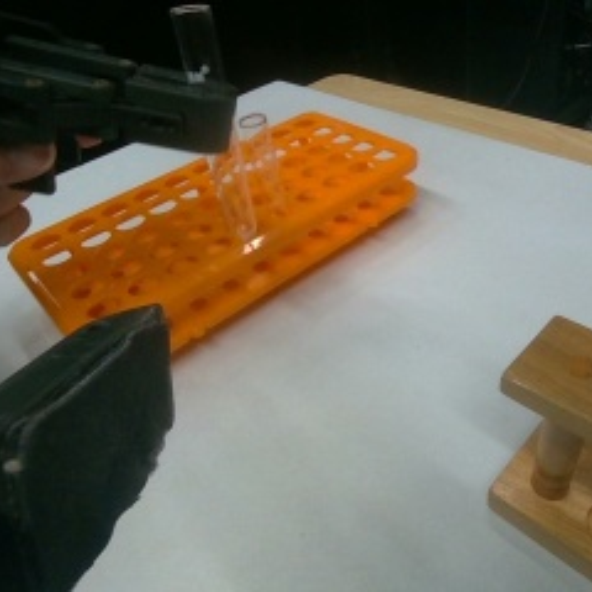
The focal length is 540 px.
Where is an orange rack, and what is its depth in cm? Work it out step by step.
Pixel: (146, 250)
Opposite edges: (52, 316), (412, 148)
Size in the image = √((412 - 52)² + (316 - 148)²) = 397 px
Real size ≈ 23.9 cm
Distance from the camera = focal length · real size / size in the image = 540 · 23.9 / 397 = 32.5 cm
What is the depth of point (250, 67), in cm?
135.5
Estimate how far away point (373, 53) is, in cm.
156.8
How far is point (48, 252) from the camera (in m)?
0.312
